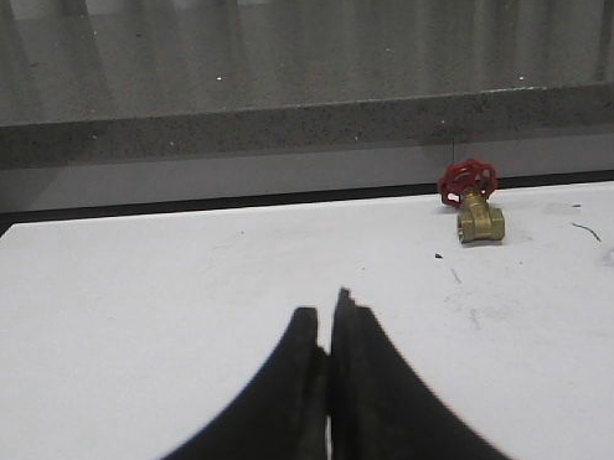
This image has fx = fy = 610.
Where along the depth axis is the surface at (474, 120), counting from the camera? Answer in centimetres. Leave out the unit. 53.2
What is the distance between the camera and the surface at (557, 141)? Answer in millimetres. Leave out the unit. 541
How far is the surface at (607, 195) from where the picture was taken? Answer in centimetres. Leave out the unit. 53.4
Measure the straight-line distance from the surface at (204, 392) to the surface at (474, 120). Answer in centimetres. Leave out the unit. 33.0
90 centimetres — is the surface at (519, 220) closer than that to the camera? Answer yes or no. Yes
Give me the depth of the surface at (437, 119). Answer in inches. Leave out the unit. 21.0
